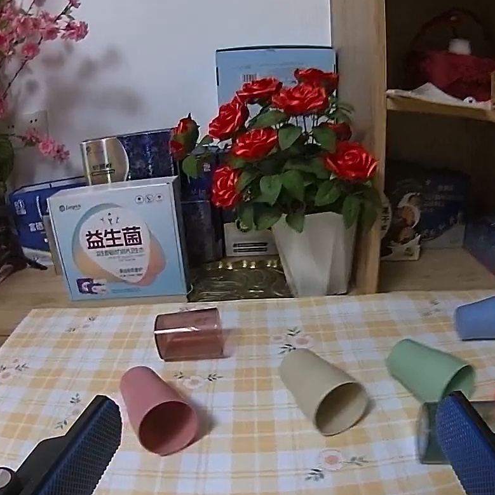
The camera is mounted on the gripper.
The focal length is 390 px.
| length of the beige cup at x=302, y=376 (cm) | 11.8 |
| the beige cup at x=302, y=376 est. width (cm) | 6.1 |
| farther one between the pink cup at x=164, y=422 and the rose pot at x=316, y=255 | rose pot |
